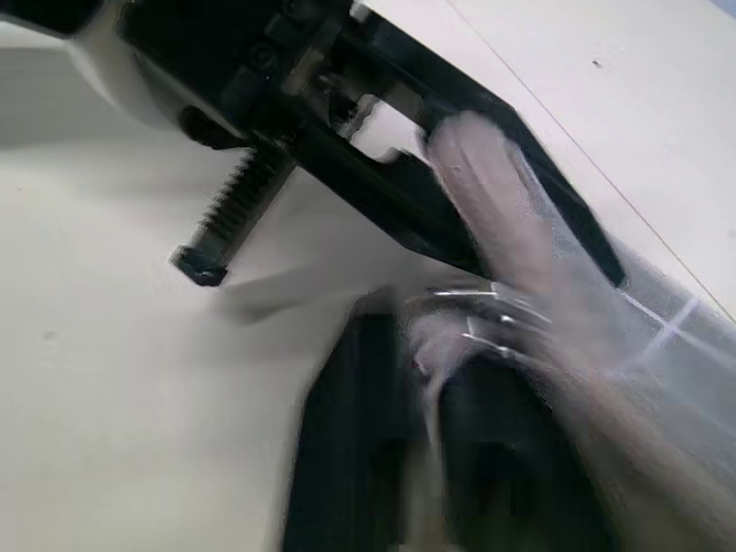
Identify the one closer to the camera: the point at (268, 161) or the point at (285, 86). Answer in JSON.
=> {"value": "point at (285, 86)"}
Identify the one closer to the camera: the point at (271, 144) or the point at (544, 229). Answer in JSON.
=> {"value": "point at (544, 229)"}
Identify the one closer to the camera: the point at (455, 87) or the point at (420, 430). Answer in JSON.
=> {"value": "point at (420, 430)"}
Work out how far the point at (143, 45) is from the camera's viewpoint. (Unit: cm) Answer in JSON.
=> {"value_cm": 8.2}
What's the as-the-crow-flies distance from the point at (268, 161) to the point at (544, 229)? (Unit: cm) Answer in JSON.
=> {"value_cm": 6.7}
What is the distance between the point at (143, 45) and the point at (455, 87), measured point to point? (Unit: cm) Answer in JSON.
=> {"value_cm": 6.0}
